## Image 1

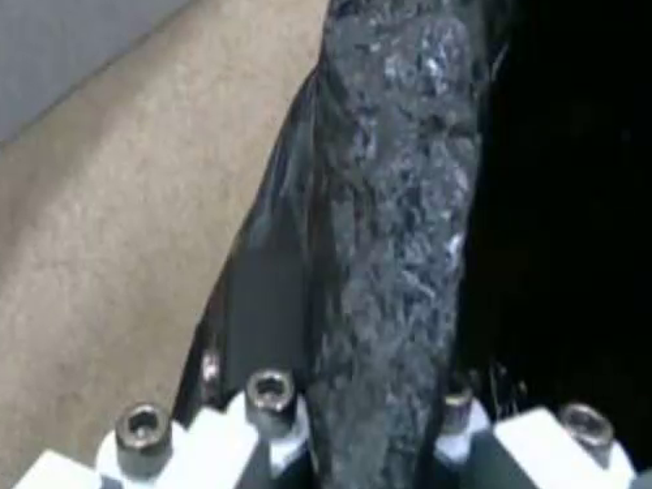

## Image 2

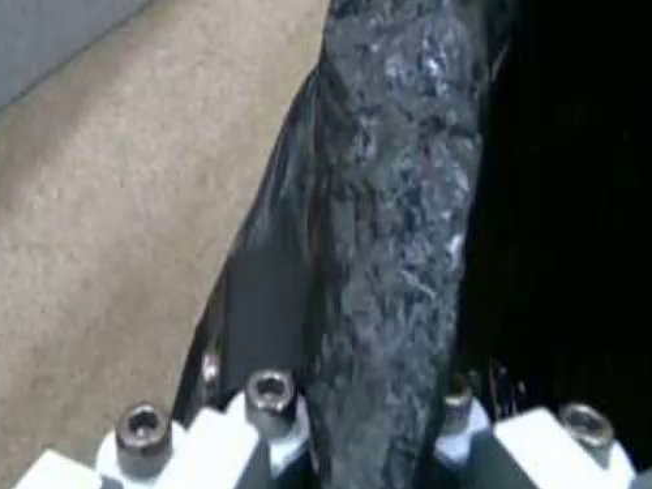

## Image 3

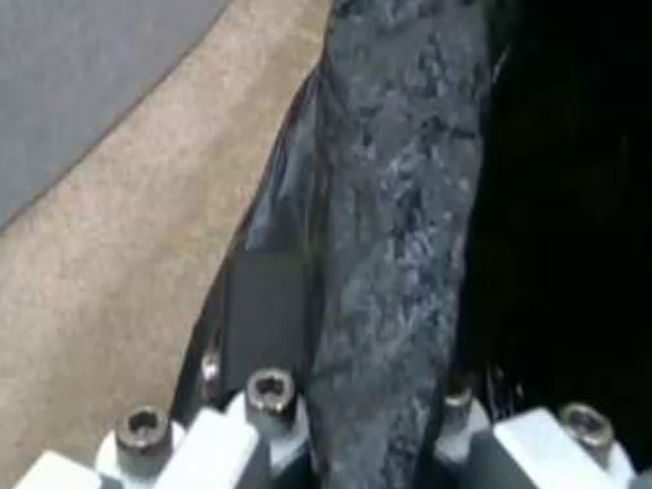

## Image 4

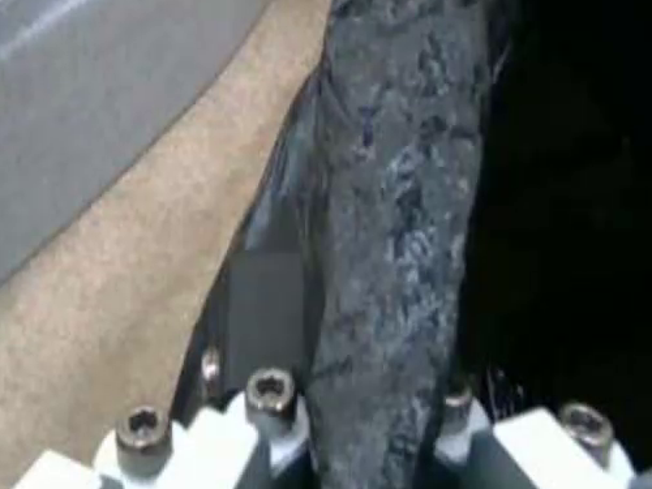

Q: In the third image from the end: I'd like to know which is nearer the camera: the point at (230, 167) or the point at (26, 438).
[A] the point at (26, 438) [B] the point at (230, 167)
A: [A]
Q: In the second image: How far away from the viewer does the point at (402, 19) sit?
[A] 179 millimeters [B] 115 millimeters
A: [B]
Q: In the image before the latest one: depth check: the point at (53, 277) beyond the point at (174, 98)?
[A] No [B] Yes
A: [A]
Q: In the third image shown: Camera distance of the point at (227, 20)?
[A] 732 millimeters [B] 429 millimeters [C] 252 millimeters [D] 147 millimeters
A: [A]
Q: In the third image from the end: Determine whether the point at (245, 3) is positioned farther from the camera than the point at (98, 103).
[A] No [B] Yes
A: [B]
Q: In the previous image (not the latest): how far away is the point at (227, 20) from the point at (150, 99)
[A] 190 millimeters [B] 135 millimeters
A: [B]
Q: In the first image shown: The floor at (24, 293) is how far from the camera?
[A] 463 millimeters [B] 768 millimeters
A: [A]
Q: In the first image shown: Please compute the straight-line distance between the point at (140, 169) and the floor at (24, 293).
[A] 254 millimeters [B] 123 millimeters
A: [B]
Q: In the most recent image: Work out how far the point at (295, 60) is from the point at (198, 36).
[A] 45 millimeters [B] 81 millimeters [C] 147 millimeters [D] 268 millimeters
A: [C]
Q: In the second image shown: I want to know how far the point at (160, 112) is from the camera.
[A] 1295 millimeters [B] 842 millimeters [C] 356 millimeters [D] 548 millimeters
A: [D]
